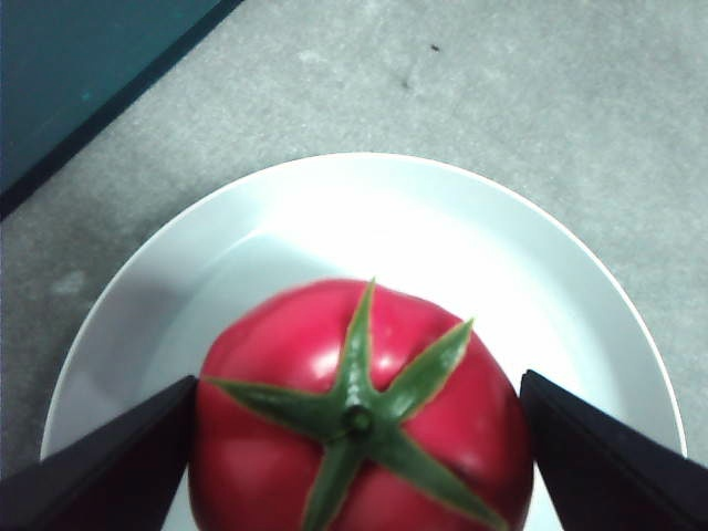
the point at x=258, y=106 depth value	20.1 centimetres
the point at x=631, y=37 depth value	23.5 centimetres
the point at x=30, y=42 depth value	19.6 centimetres
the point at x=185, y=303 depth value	16.7 centimetres
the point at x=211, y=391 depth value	10.7 centimetres
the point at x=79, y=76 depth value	19.2 centimetres
